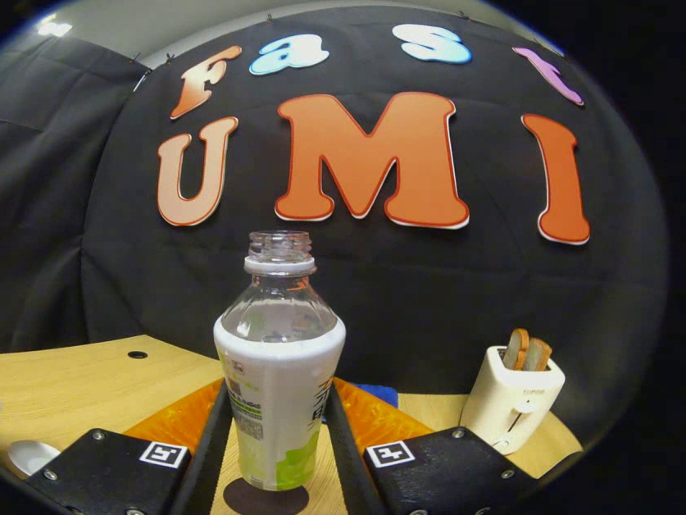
**What's the range from the camera to the spot at (423,336)?**
around 45.6 cm

**From the camera, how far is the spot at (109,303)?**
around 56.7 cm

**distance camera the spot at (74,193)**
around 55.1 cm

**From this vantage point, how far off is the spot at (370,138)?**
around 46.8 cm

**please estimate depth for the spot at (377,364)**
around 46.8 cm

